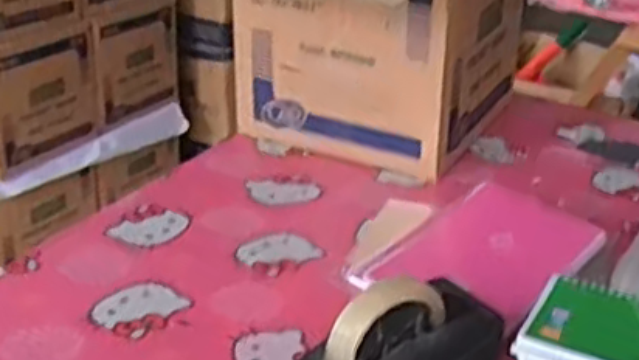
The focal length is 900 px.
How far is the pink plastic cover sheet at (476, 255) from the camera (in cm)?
88.8
